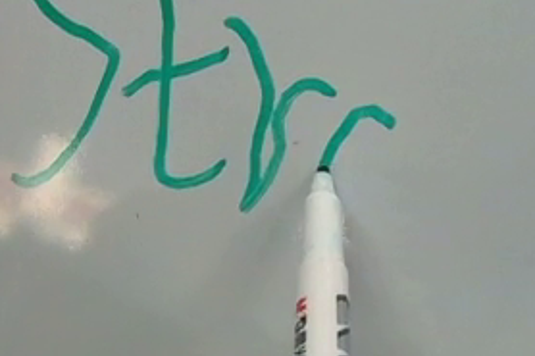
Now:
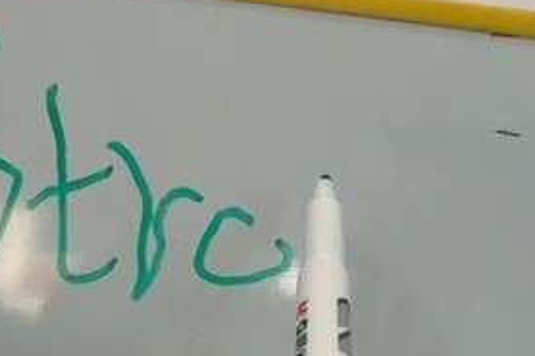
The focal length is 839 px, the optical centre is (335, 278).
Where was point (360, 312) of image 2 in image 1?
[514, 241]
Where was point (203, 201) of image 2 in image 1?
[335, 95]
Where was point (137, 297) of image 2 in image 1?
[247, 208]
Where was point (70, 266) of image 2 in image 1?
[169, 167]
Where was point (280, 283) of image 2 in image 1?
[419, 202]
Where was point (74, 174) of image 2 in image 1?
[181, 56]
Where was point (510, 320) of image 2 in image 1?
out of view
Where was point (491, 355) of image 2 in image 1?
out of view
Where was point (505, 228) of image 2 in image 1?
out of view
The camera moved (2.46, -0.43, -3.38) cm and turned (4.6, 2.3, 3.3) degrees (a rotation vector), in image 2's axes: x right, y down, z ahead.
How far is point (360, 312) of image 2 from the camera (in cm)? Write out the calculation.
In image 1: (514, 241)
Lens distortion: small
With the camera's turn undone = (514, 241) rotated by (-4.6, -2.3, -3.3) degrees = (478, 299)
Parallax in x = 478 - 360 = 118 px
Pixels from centre = 478 - 335 = 143 px
Depth = (focal length * move right - pixels from centre * move ahead) / parallax = (839 * 2.46 - 143 * (-3.38)) / 118 = (2063.94 - (-483.34)) / 118 = 2547.28 / 118 = 21.6 cm
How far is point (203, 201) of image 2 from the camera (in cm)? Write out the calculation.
In image 1: (335, 95)
Lens distortion: small
With the camera's turn undone = (335, 95) rotated by (-4.6, -2.3, -3.3) degrees = (293, 166)
Parallax in x = 293 - 203 = 90 px
Pixels from centre = 293 - 335 = -42 px
Depth = (focal length * move right - pixels from centre * move ahead) / parallax = (839 * 2.46 - (-42) * (-3.38)) / 90 = (2063.94 - 141.96) / 90 = 1921.98 / 90 = 21.4 cm
